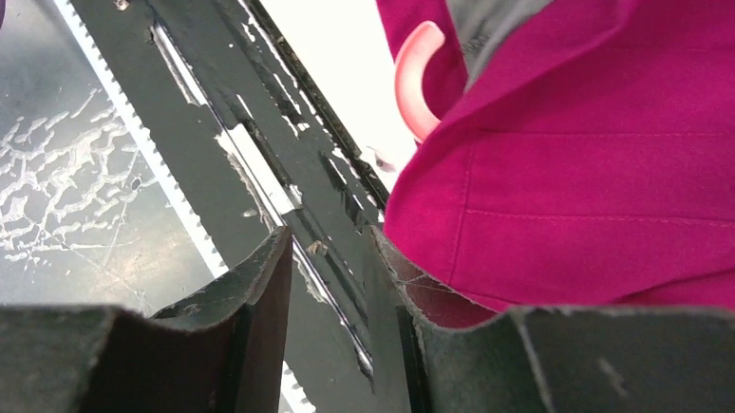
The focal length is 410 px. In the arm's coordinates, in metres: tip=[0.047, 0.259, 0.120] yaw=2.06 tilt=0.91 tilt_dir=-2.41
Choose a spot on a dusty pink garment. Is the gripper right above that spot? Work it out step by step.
Dusty pink garment: at (562, 199)
Spot straight below the gripper: (381, 210)
Gap right in the image ≈ 0.092 m
Gap up in the image ≈ 0.010 m
Image right, in the arm's axes = (cos(yaw), sin(yaw)) = (cos(2.06), sin(2.06)) = (-0.470, 0.883)
Image up, in the arm's axes = (-sin(yaw), cos(yaw)) = (-0.883, -0.470)
Move = gap right · image right + gap up · image up = 0.092 · (-0.470, 0.883) + 0.010 · (-0.883, -0.470) = (-0.052, 0.077) m
Goal = tip + move = (0.047, 0.259) + (-0.052, 0.077) = (-0.005, 0.336) m
Distance to move = √((-0.052)² + 0.077²) = 0.093 m
Lined up (within 0.02 m)? 0.093 ≥ 0.02, so no
